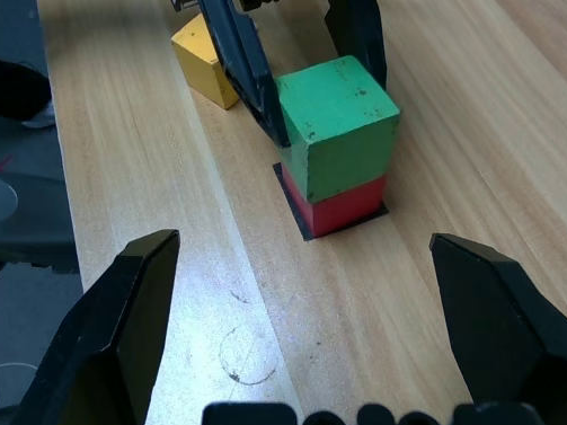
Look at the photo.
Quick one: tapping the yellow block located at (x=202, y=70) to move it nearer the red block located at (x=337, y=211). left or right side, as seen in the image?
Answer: left
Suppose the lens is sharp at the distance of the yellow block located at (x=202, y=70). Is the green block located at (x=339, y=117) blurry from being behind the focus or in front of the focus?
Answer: in front of the focus
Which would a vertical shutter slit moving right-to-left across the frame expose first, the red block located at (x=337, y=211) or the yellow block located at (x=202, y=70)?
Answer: the red block
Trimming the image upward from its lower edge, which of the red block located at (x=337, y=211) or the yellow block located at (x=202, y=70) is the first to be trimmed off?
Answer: the red block
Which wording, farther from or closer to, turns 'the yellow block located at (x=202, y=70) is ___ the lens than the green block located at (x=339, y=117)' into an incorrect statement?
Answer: closer to
